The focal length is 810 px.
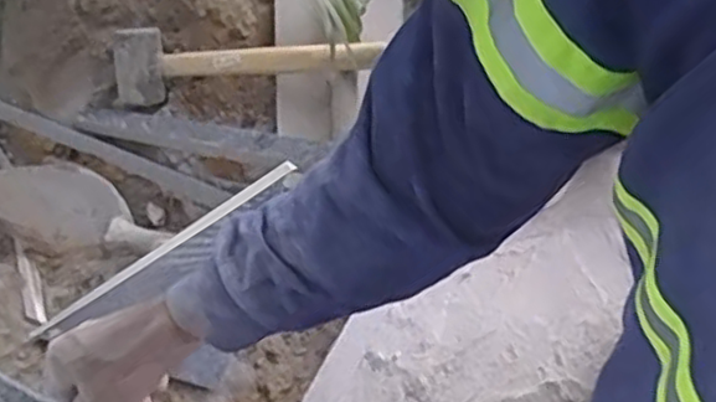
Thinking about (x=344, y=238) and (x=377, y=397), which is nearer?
(x=344, y=238)

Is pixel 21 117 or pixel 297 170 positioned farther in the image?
pixel 21 117

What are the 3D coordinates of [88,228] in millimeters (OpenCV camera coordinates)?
(-282, 29, 848)

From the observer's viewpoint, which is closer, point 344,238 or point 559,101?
point 559,101

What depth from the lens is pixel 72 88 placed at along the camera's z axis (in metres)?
0.90

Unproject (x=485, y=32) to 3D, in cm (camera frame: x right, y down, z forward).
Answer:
(6.0, -7.9, 38.2)

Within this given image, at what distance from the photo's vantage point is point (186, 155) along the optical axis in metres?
0.87

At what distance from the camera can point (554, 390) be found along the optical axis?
2.132 feet

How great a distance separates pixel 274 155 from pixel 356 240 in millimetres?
321

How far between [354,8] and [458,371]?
0.43 m

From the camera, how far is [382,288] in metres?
0.50

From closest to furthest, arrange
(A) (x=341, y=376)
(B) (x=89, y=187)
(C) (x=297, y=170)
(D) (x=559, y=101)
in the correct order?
(D) (x=559, y=101)
(A) (x=341, y=376)
(C) (x=297, y=170)
(B) (x=89, y=187)

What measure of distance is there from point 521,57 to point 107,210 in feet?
1.92

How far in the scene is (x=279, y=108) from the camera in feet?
2.88

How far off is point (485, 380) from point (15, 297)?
470 mm

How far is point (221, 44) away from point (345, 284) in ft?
1.68

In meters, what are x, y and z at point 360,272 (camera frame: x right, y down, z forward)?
(0.001, 0.043, 0.487)

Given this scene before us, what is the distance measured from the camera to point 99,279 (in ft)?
2.63

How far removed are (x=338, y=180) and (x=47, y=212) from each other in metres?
0.48

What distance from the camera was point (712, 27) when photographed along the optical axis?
0.839 feet

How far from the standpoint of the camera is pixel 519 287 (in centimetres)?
70.2

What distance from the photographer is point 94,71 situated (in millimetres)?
904

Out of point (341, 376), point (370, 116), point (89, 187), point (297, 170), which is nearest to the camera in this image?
point (370, 116)
